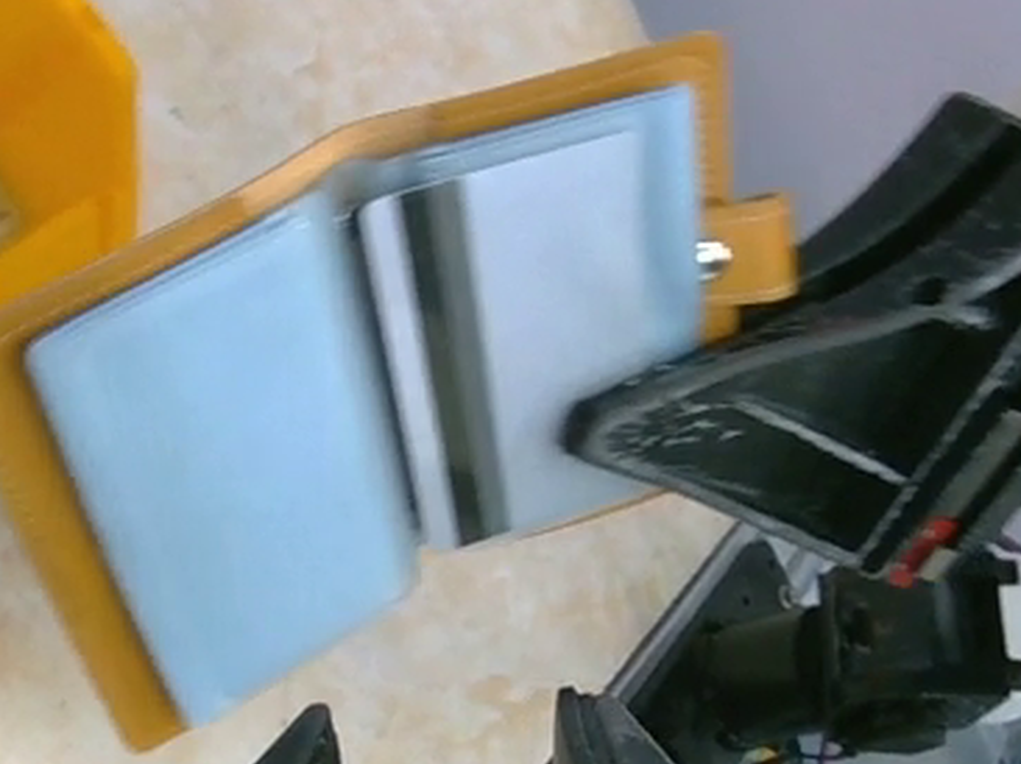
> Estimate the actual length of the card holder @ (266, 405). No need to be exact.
My estimate is 15 cm.
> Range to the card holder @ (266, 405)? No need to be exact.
22 cm, roughly.
